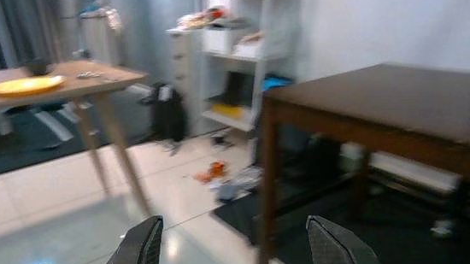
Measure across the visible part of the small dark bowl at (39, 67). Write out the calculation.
True size ≈ 8.3 cm
Endpoints: (24, 67), (51, 67)
Size in pixels = 51 - 24 = 27 px
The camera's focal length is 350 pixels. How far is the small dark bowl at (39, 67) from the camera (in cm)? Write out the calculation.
Distance = focal length × true size / size in pixels = 350 × 8.3 / 27 = 107.6 cm
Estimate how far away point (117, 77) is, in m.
1.054
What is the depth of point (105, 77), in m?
1.062
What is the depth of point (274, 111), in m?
0.895
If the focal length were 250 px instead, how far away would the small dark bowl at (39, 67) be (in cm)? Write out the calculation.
Distance = focal length × true size / size in pixels = 250 × 8.3 / 27 = 76.9 cm
